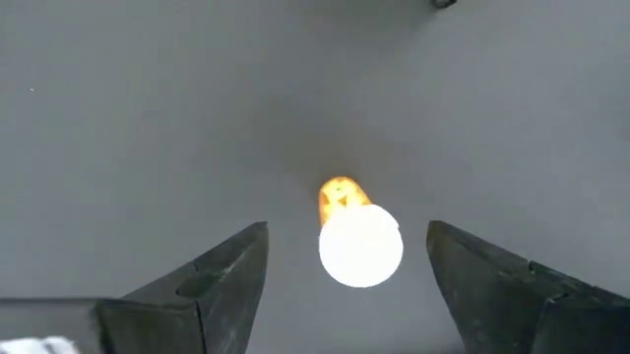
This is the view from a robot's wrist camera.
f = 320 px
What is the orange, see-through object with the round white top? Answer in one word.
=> Bottle
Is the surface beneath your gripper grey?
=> Yes, the surface is grey.
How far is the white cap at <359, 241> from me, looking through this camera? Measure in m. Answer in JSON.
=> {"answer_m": 0.104}
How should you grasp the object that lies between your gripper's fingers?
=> Close both fingers gently around its sides.
